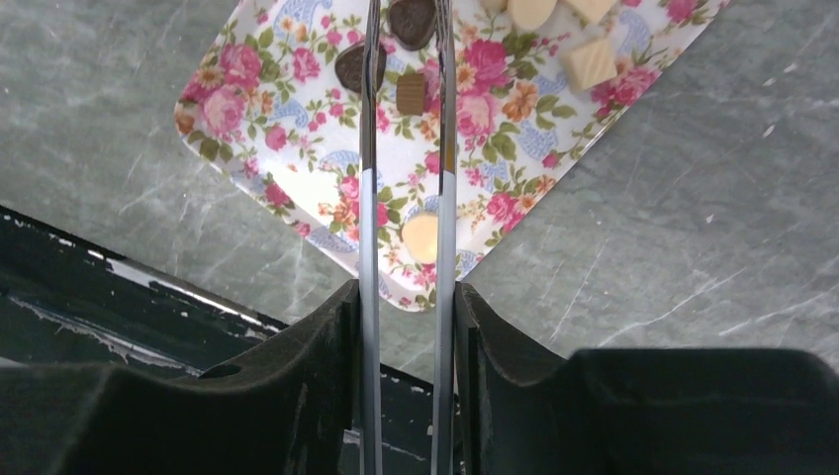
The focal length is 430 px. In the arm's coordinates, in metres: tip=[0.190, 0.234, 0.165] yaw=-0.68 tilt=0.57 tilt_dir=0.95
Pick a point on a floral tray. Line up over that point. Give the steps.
Floral tray: at (266, 109)
Where the gripper would land: (428, 196)
Gap right in the picture ≈ -0.104 m
Gap up in the picture ≈ 0.057 m
Picture right, in the arm's axes = (cos(yaw), sin(yaw)) = (cos(-0.68), sin(-0.68)) = (0.778, -0.629)
Picture up, in the arm's axes = (-sin(yaw), cos(yaw)) = (0.629, 0.778)
Move = gap right × picture right + gap up × picture up = -0.104 × (0.778, -0.629) + 0.057 × (0.629, 0.778) = (-0.045, 0.110) m
New position = tip + move = (0.190, 0.234) + (-0.045, 0.110) = (0.145, 0.344) m
Distance to move = √((-0.045)² + 0.110²) = 0.119 m
Lined up already (within 0.02 m)? 0.119 ≥ 0.02, so no
